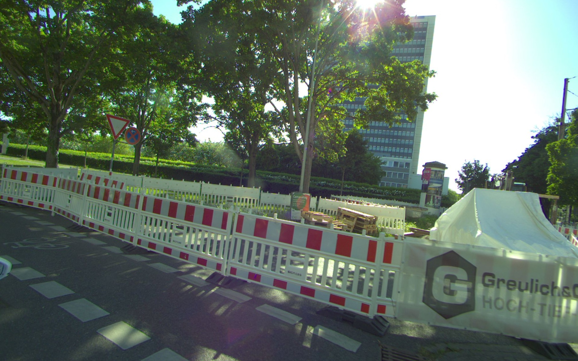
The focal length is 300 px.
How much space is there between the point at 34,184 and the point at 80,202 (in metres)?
2.71

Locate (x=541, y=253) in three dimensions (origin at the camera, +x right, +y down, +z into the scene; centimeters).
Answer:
(769, 192, 910)

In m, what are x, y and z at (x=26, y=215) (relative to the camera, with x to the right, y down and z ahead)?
(-6.81, 0.68, 7.66)

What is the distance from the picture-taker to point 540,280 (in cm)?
351

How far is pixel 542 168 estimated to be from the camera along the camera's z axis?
23.8 metres

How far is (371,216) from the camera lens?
10.5 metres

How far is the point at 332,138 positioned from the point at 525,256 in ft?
39.3

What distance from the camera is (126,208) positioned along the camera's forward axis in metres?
5.66

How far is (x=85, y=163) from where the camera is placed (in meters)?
34.7

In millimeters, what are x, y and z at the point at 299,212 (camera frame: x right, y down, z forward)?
(306, 768, 9813)

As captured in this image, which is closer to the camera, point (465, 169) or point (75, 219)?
point (75, 219)

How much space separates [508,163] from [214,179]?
4062 cm

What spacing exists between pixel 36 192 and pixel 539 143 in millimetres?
42223

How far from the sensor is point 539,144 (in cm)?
3228

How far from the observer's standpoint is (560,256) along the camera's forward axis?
29.3ft

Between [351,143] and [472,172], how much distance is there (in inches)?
979

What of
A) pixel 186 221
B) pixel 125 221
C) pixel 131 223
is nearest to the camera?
pixel 186 221

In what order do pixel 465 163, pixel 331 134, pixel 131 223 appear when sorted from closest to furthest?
pixel 131 223 → pixel 331 134 → pixel 465 163

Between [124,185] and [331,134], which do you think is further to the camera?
[331,134]

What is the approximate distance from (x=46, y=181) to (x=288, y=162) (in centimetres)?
4344

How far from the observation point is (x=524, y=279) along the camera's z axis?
351 centimetres

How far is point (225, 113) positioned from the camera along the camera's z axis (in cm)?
1849

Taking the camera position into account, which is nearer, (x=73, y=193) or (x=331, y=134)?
(x=73, y=193)
